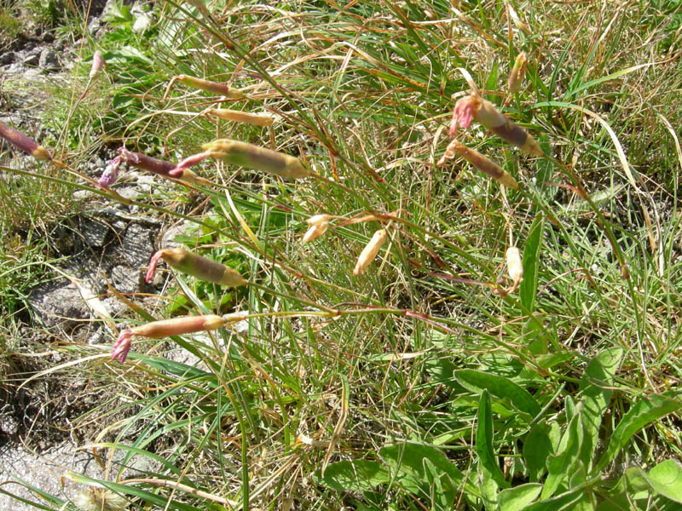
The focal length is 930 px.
Operator: Looking at this photo, what's the depth of the broad green leaf seen at column 597, row 397? Measure in inches.
Robot: 10.8 inches
Operator: How big is the elongated calyx tube seen at column 164, row 330 along its longest side? Measure in inches.
Robot: 1.1 inches
Operator: Could you estimate how far the elongated calyx tube seen at column 164, row 330 is from the camera? Measure in inches.
Robot: 8.9 inches
